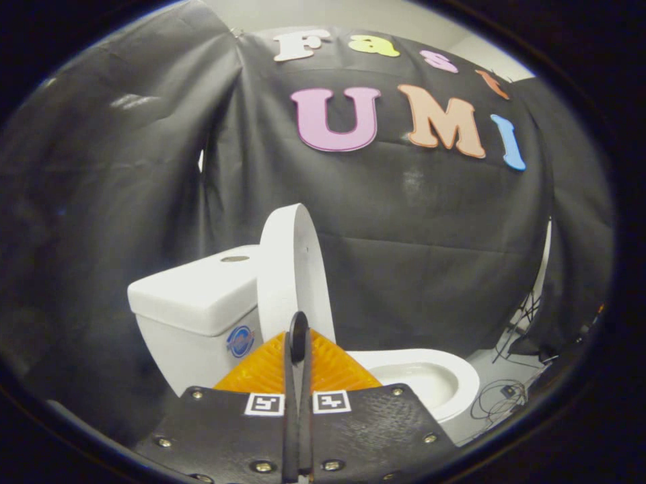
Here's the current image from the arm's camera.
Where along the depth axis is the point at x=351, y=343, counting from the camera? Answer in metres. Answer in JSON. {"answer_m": 0.720}
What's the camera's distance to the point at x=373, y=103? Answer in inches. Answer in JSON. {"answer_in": 23.6}
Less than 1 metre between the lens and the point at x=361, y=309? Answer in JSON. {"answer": true}
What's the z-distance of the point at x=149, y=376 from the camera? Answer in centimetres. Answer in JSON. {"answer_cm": 33.4}
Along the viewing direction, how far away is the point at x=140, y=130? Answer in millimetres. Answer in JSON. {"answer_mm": 320}
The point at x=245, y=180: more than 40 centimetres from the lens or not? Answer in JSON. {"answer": true}
